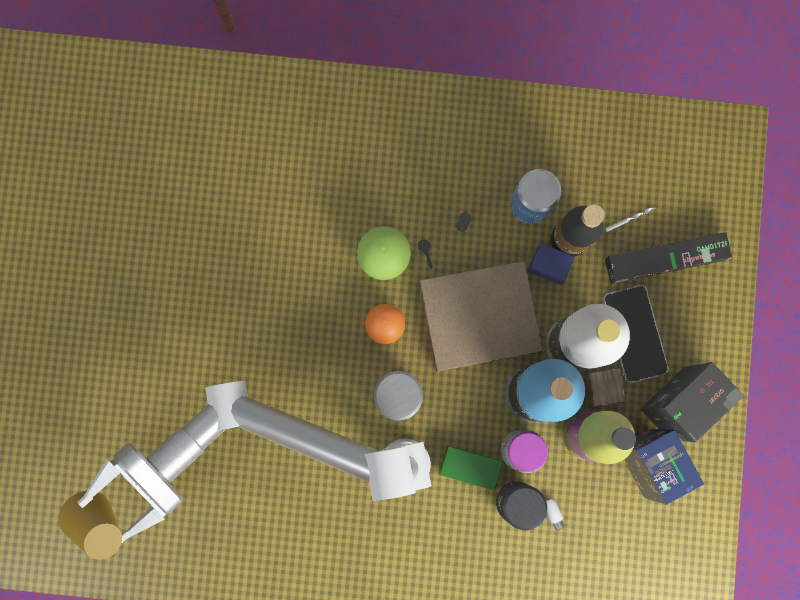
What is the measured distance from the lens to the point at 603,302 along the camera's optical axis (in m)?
1.926

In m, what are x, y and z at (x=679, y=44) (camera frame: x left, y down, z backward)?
(-0.668, -0.611, -2.863)

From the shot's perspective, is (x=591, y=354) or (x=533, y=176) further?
(x=533, y=176)

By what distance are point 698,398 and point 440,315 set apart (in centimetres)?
41.5

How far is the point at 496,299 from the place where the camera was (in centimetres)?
189.0

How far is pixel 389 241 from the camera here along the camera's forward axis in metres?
1.855

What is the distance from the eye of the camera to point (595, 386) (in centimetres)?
187.2

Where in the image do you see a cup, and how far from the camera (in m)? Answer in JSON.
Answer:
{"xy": [91, 525], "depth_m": 1.675}

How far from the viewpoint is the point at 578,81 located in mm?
2851

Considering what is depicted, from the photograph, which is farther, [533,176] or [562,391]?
[533,176]

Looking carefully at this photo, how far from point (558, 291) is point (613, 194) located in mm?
183

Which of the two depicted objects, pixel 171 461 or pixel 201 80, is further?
pixel 201 80

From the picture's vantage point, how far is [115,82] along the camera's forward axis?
195.1 cm

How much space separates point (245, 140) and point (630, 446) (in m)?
0.798

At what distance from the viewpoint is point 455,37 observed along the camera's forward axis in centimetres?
285.8

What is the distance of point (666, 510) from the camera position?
189.5cm

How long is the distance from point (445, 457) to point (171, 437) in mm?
423

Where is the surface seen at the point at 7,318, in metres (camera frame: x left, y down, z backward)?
(0.626, 0.030, -1.911)
